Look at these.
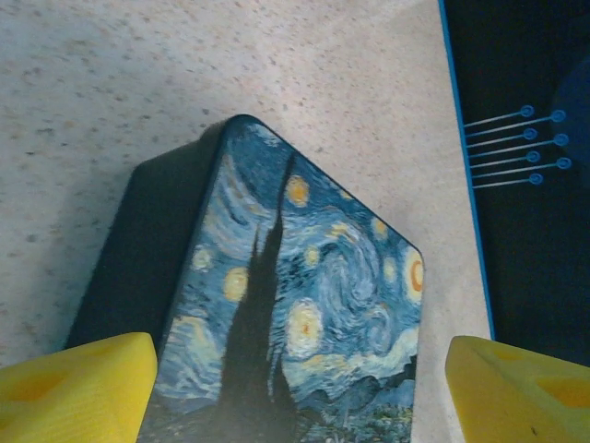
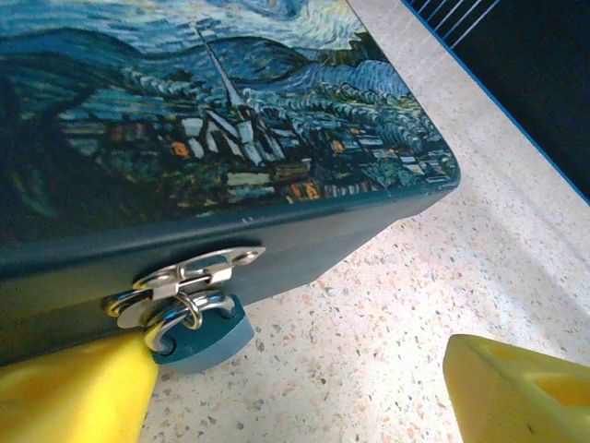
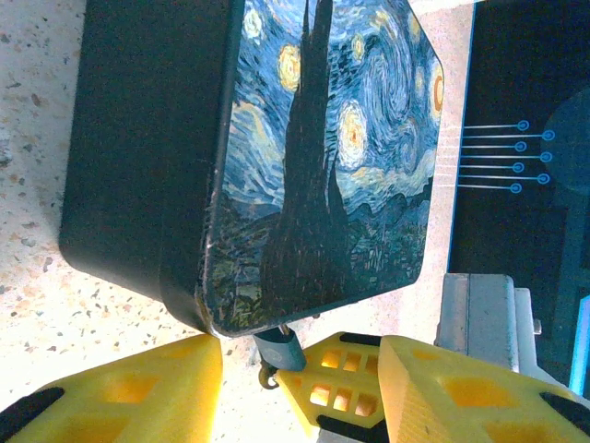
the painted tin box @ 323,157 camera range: 109 millimeters.
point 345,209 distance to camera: 125 millimeters.
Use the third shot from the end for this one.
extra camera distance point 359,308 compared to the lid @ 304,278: 28 millimeters.
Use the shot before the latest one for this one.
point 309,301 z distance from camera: 147 millimeters.
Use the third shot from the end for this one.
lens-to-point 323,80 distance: 300 millimeters.
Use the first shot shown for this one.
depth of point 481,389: 76 millimeters.
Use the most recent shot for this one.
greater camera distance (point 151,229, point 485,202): Point 485,202.
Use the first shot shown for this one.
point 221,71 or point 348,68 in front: Point 221,71.
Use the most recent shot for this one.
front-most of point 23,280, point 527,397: Point 527,397.
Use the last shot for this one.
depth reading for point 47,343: 119 millimeters.
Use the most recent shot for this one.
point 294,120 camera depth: 95 millimeters.
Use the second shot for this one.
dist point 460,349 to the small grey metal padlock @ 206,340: 63 millimeters.
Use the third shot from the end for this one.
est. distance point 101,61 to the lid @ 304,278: 136 millimeters.
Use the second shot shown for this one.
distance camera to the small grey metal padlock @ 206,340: 93 millimeters.
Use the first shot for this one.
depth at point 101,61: 165 millimeters.
